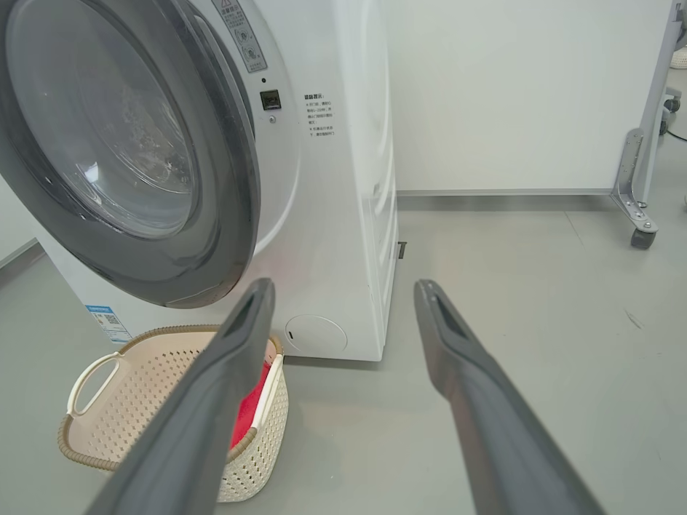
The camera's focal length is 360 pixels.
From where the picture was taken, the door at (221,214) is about 0.360 m away.
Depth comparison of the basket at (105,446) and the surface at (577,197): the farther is the surface at (577,197).
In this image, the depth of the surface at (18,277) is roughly 1.069 m.
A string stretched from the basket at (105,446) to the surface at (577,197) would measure 1.241 m.
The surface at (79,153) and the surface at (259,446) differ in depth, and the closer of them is the surface at (259,446).
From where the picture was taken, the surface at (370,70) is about 0.487 m away.
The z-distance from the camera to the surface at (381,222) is 0.612 m.
